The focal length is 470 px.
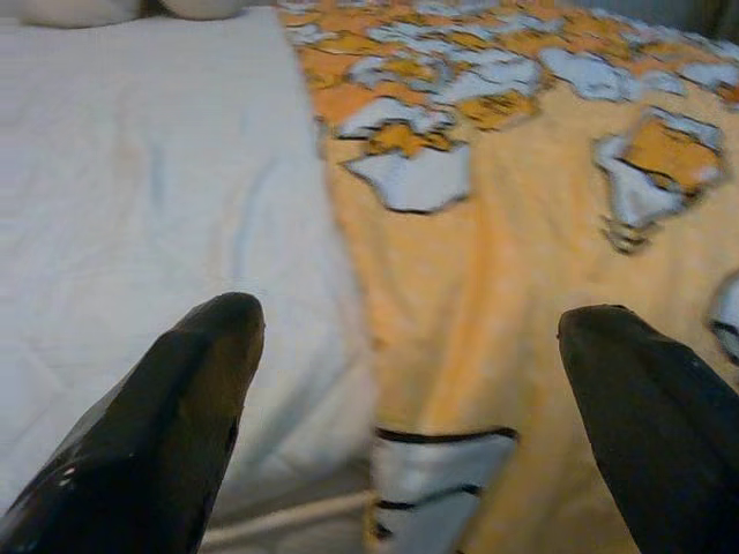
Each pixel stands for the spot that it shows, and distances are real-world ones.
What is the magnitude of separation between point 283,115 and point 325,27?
48.6 cm

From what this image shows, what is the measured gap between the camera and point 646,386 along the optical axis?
7.3 centimetres

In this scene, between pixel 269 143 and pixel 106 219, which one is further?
pixel 269 143

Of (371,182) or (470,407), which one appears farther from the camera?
(371,182)

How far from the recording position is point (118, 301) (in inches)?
13.26

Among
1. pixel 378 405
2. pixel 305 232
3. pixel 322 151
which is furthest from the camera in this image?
pixel 322 151

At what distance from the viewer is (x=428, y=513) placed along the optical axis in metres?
0.309

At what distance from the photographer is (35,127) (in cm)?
58.1

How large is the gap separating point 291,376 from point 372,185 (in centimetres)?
18.9

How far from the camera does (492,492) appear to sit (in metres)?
0.326

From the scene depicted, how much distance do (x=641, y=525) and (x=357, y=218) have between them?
33.5cm

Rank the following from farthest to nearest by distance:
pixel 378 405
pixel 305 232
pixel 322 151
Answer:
pixel 322 151 → pixel 305 232 → pixel 378 405

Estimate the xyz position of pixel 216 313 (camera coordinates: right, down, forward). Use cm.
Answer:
(-2.9, 0.7, 8.9)

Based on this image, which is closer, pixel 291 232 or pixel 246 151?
pixel 291 232

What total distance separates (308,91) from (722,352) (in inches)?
22.43

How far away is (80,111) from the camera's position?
62.6 cm

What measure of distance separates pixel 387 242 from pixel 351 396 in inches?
4.77

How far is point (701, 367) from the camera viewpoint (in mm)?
71

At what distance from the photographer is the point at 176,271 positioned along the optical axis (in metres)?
0.362

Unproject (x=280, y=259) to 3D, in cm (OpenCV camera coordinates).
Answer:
(-7.3, -1.5, 37.4)

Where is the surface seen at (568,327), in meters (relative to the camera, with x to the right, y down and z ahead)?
(0.043, 0.011, 0.102)

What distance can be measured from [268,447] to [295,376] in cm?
4.6

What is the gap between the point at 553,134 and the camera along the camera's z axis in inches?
20.47
